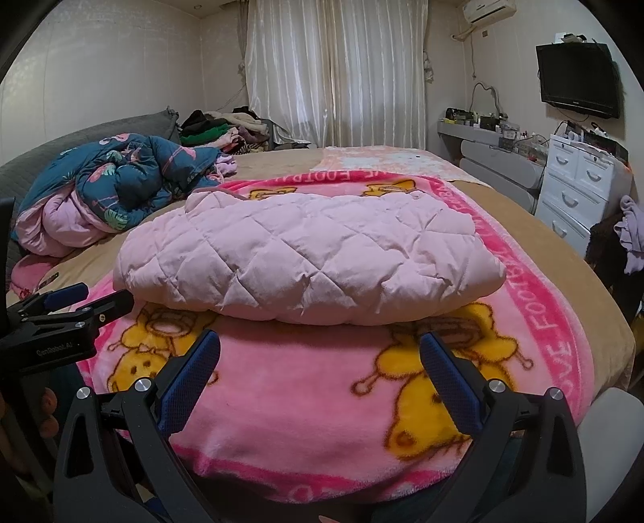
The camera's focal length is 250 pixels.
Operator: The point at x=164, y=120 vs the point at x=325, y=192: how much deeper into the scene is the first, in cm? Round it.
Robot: by 88 centimetres
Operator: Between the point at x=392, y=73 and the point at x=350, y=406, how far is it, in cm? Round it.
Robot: 306 centimetres
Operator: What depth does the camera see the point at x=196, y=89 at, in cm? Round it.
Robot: I'd say 219 centimetres.
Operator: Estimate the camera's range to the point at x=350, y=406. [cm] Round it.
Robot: 21 centimetres from the camera.
